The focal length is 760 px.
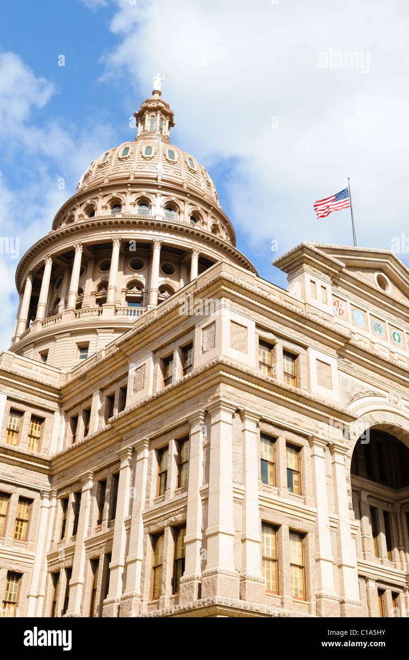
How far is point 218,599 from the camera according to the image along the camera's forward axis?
24859 mm

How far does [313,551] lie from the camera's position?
2942 cm

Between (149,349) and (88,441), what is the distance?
567 centimetres

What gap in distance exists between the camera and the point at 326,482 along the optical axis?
3152 centimetres

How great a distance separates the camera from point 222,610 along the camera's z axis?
81.8ft

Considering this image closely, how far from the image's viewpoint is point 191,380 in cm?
3072

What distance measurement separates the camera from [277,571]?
1108 inches

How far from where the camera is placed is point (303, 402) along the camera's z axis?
106 feet

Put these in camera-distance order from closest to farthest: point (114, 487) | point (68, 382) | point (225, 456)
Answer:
point (225, 456), point (114, 487), point (68, 382)

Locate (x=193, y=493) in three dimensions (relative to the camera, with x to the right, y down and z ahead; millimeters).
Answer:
(-408, 6089, 28281)

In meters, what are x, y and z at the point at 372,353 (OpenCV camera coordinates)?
(8.24, 1.15, 37.03)

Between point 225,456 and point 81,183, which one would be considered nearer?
point 225,456

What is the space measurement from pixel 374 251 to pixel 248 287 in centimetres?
1172

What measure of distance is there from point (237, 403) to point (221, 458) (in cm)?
266

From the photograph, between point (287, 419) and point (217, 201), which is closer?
point (287, 419)

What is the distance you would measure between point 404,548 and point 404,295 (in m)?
14.0

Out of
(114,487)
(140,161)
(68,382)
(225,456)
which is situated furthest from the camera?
(140,161)

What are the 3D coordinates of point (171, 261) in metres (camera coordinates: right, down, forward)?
(-2.87, -6.01, 66.38)

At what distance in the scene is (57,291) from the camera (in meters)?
67.6

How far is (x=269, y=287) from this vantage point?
3369 cm

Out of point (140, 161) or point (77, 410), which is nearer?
point (77, 410)

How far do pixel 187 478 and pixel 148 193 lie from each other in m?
44.6

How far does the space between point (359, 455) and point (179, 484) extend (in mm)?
15218
